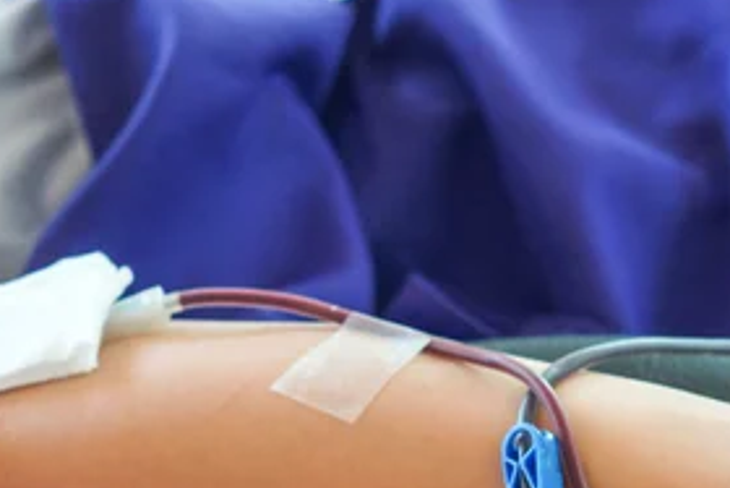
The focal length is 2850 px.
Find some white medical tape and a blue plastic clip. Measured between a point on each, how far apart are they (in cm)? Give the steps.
White medical tape: at (350, 366), depth: about 80.0 cm
Blue plastic clip: at (535, 473), depth: about 75.6 cm
Gap in the image plane: about 6.3 cm
Depth gap = 80.0 - 75.6 = 4.4 cm
Total distance = sqrt(gap in the image plane^2 + depth gap^2) = sqrt(6.3^2 + 4.4^2) = 7.7 cm
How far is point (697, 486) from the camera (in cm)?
78.5
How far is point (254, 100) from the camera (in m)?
0.996
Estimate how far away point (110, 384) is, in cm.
80.1
